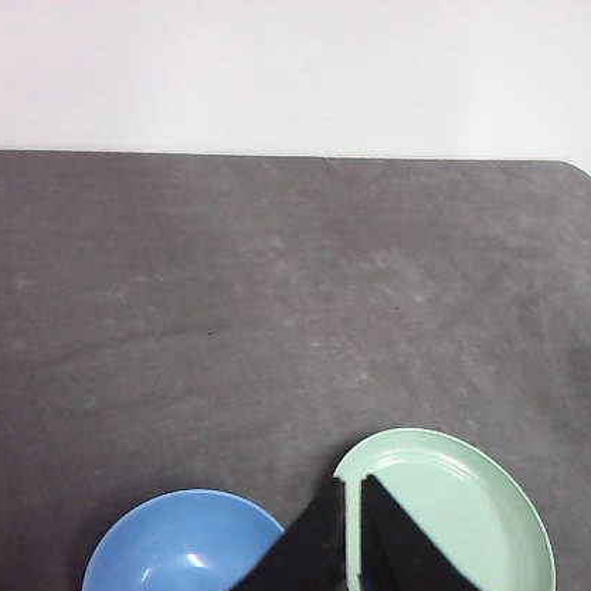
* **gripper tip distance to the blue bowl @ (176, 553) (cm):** 37.2
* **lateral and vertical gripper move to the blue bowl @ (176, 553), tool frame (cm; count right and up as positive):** [-12.6, -22.7]
